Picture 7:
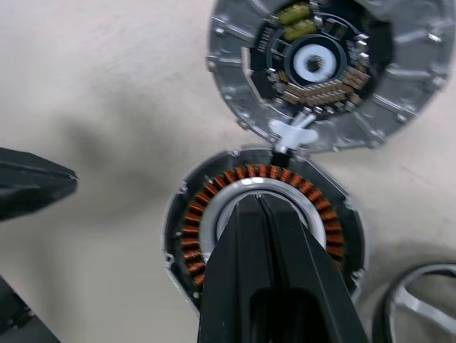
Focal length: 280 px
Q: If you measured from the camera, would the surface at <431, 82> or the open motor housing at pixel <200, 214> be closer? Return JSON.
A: {"estimate": "surface at <431, 82>"}
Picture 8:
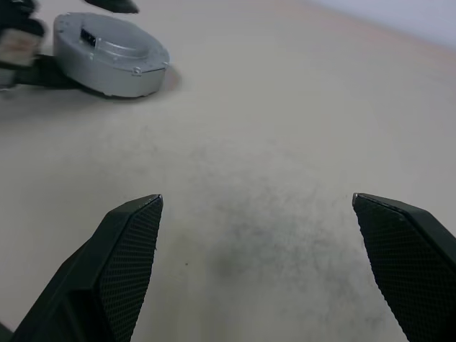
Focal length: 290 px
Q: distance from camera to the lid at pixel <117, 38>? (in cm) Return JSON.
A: {"estimate_cm": 22.2}
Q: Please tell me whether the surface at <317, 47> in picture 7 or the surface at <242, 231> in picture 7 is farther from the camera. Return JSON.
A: {"estimate": "surface at <317, 47> in picture 7"}
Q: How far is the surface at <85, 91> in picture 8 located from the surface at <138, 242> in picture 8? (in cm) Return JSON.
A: {"estimate_cm": 21.2}
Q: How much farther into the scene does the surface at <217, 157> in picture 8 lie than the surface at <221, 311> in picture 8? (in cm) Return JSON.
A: {"estimate_cm": 7.9}
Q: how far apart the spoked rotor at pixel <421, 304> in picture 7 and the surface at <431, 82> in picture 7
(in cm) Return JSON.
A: {"estimate_cm": 9.5}
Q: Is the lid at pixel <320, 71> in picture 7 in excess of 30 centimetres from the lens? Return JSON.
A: {"estimate": false}
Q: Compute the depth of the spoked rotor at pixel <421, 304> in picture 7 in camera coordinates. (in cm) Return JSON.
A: {"estimate_cm": 12.5}
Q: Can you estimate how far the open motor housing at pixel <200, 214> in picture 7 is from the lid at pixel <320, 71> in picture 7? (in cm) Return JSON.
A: {"estimate_cm": 8.7}
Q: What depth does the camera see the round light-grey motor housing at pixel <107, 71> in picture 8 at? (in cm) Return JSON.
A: {"estimate_cm": 21.4}
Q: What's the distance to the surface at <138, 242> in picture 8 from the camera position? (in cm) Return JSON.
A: {"estimate_cm": 7.9}
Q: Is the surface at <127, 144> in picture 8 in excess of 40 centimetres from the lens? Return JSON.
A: {"estimate": false}
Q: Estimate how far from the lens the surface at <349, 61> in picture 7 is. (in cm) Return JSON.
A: {"estimate_cm": 11.3}
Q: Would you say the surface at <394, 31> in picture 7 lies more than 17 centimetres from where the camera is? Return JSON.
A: {"estimate": false}
